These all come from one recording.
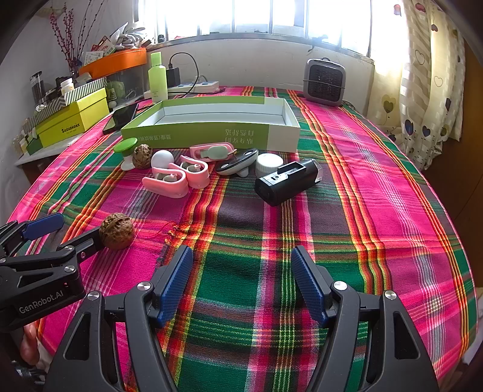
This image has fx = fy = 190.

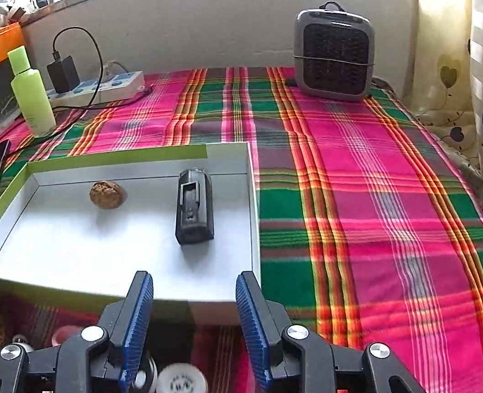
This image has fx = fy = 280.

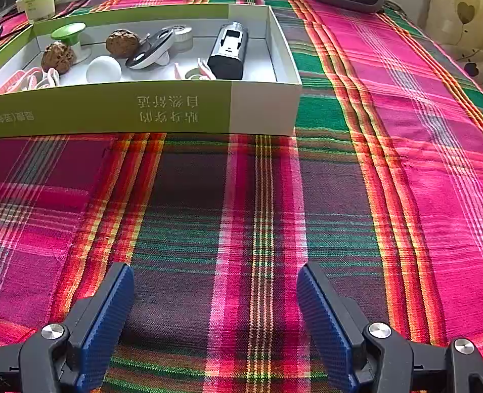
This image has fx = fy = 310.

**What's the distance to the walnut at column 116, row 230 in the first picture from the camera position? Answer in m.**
0.115

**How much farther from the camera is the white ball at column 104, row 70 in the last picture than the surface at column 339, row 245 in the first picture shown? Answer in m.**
0.060

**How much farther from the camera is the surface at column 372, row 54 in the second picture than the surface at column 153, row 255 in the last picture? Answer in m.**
0.201

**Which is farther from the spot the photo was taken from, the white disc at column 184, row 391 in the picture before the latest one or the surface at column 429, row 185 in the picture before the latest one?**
surface at column 429, row 185 in the picture before the latest one

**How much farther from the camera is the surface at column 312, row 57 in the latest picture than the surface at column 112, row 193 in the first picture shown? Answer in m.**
0.083

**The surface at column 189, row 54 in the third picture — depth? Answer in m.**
0.238

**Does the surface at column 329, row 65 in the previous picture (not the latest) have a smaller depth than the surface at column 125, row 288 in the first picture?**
no

